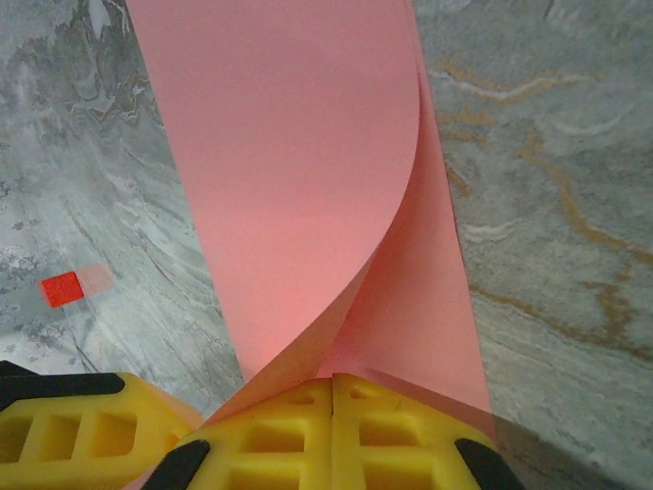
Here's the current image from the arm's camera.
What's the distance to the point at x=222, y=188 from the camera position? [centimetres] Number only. 12.6
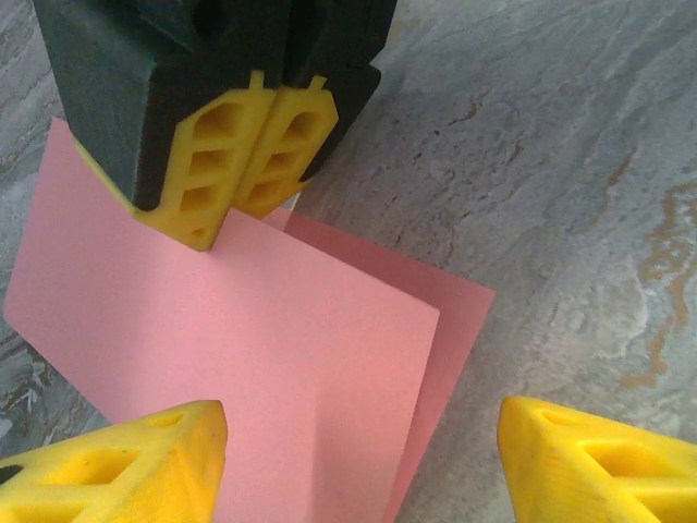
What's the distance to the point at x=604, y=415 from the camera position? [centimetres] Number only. 10.0
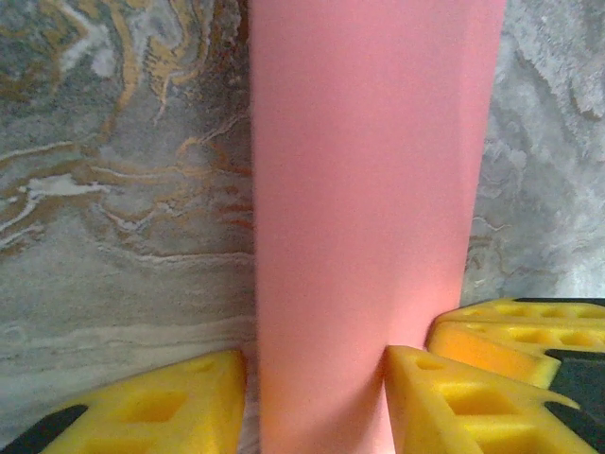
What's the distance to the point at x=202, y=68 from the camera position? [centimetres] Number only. 6.9
